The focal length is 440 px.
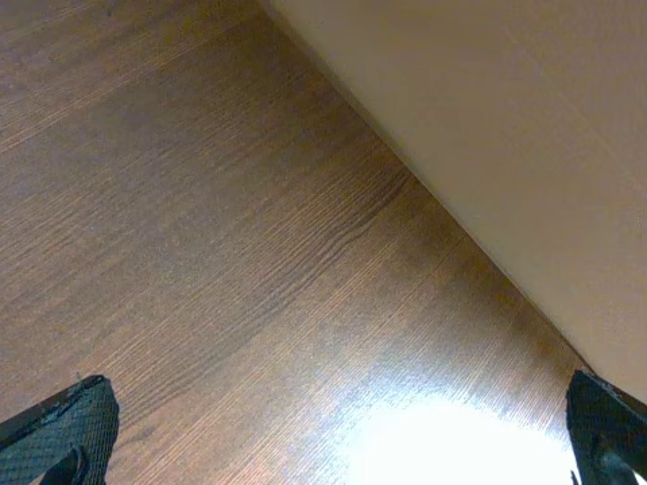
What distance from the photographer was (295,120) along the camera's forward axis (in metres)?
0.502

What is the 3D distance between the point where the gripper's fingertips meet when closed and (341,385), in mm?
345

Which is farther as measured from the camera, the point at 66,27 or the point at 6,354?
the point at 66,27

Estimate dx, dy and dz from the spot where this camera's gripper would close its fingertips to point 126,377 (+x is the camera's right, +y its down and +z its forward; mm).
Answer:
(-169, 81, 279)

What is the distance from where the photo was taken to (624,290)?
42.0cm

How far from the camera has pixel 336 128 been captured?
0.516 m

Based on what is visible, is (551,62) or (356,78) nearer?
(551,62)

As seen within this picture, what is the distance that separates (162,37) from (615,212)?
49.3 centimetres

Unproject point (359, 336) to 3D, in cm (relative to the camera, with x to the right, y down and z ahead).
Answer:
(3.6, 9.5, 44.4)

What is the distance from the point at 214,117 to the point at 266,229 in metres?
0.137

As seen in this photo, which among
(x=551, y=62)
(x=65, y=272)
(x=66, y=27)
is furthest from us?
(x=66, y=27)

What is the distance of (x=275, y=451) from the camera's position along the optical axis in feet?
1.276

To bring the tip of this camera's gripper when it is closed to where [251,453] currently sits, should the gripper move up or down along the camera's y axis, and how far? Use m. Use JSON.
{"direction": "down", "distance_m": 0.151}

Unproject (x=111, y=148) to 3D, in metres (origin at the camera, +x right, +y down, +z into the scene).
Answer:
(-0.209, -0.092, 0.430)

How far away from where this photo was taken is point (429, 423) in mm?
437

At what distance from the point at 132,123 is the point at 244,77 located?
0.136 meters

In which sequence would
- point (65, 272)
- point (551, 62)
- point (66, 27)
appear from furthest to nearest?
point (66, 27) > point (65, 272) > point (551, 62)

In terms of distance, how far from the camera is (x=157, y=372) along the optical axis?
38.2 centimetres

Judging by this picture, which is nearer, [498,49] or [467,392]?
[498,49]

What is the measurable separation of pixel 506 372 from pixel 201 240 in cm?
35.7

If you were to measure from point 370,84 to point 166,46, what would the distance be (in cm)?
23.3

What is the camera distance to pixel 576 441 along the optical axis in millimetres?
86

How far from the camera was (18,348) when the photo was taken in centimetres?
35.8

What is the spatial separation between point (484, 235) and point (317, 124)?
235mm

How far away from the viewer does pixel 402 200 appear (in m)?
0.512

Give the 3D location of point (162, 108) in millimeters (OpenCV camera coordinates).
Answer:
(-169, -141, 459)

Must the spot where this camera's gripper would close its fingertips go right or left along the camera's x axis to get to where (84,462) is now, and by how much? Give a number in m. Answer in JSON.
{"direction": "left", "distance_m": 0.046}
